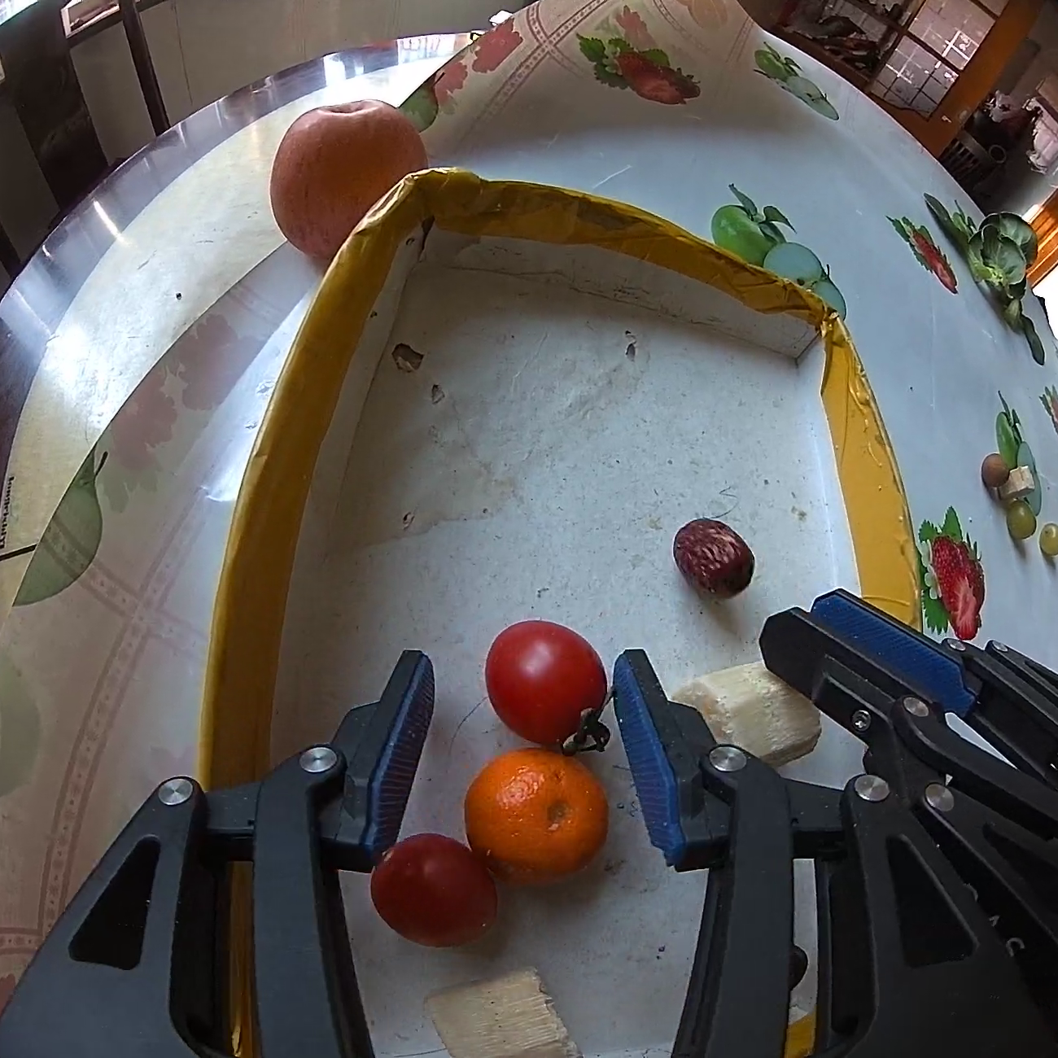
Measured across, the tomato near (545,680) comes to 1 inch.
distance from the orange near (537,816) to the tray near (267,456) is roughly 4 inches
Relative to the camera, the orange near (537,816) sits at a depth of 4 inches.
